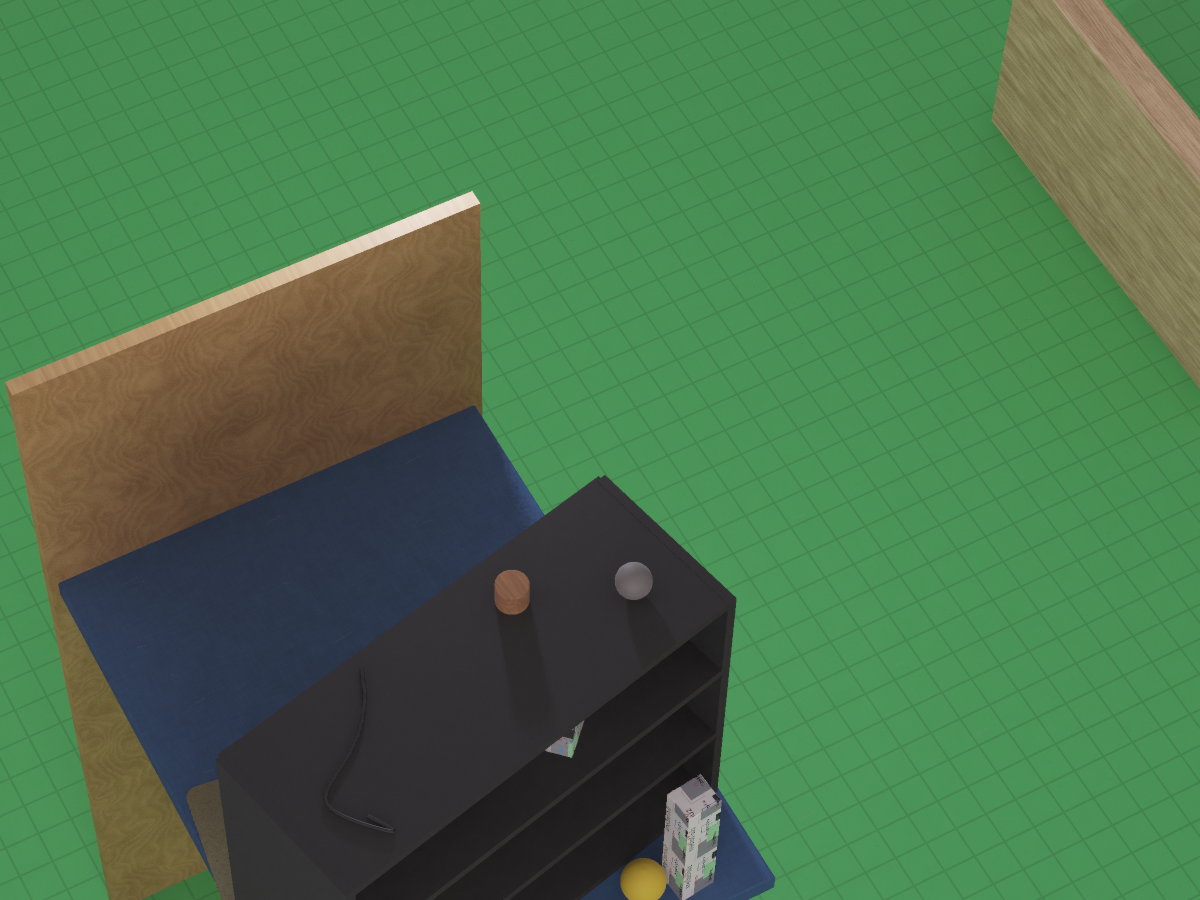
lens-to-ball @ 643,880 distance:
13.0 ft
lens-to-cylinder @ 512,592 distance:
12.1 ft
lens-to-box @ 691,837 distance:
12.7 ft
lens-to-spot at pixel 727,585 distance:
17.2 ft
